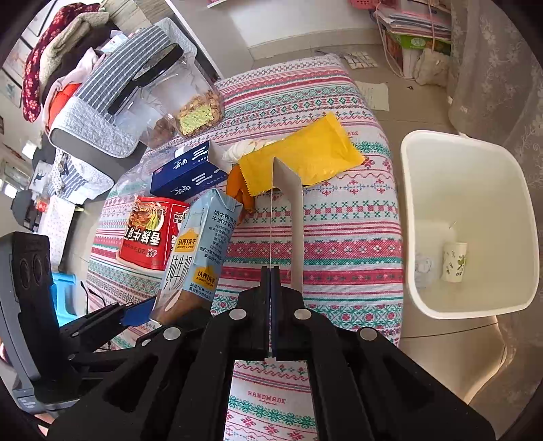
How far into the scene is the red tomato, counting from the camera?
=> I don't see the red tomato anywhere in the frame.
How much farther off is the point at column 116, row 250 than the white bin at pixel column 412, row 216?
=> The point at column 116, row 250 is 6.0 inches farther back.
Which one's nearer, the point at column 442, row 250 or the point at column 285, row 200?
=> That's the point at column 285, row 200.
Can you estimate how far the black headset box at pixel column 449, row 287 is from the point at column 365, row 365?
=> I can't tell, because I don't see any black headset box.
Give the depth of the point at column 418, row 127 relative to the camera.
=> Roughly 18.5 inches.
